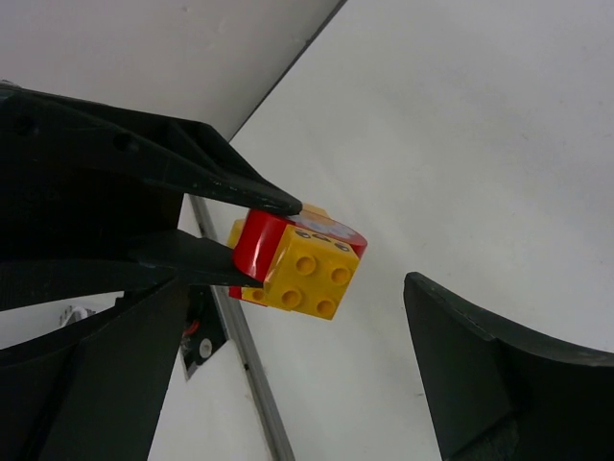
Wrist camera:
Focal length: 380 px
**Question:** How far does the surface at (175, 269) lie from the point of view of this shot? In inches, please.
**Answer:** From the viewpoint of this photo, the surface at (175, 269) is 7.0 inches away.

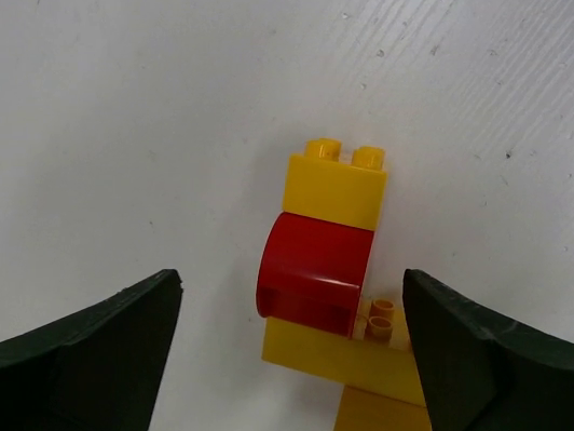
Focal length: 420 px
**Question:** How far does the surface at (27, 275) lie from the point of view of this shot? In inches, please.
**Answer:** From the viewpoint of this photo, the surface at (27, 275) is 9.5 inches away.

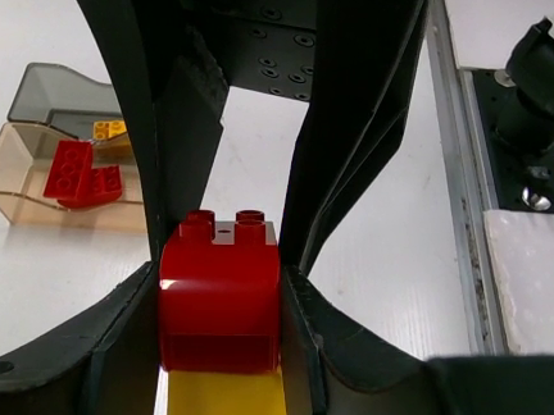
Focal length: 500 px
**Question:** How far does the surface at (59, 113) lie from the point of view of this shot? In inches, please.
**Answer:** From the viewpoint of this photo, the surface at (59, 113) is 21.4 inches away.

